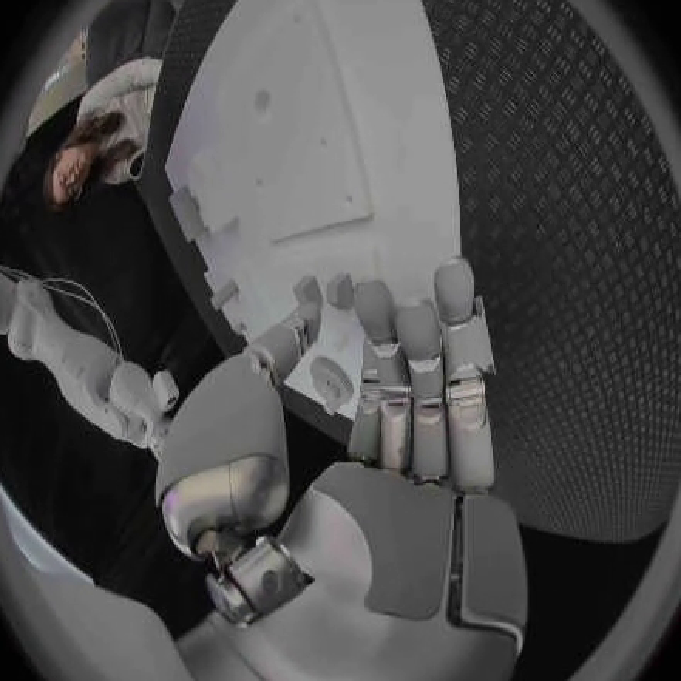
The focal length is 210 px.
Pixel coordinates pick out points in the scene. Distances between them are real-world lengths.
**how far apart the spot at column 311, row 159 and the spot at column 206, row 283
Round it.**
About 35cm

**Please compare the spot at column 297, row 173 and the spot at column 376, row 116 and say which is nearer to the camera.**
The spot at column 376, row 116

**Give me the depth of the spot at column 283, row 264. Round it.**
About 19cm

**How much more remote from the camera is the spot at column 206, row 283 than the spot at column 311, row 159? Round it.**
About 25cm

**Can you estimate how far the spot at column 513, row 351 is from the spot at column 376, row 116? Round it.**
About 14cm

**The spot at column 294, row 207 — depth? Round it.**
About 14cm

**what depth is the spot at column 513, row 351 at
Round it.**
About 11cm

**Distance, the spot at column 297, row 173 to the spot at column 294, row 207? Round it.**
About 2cm

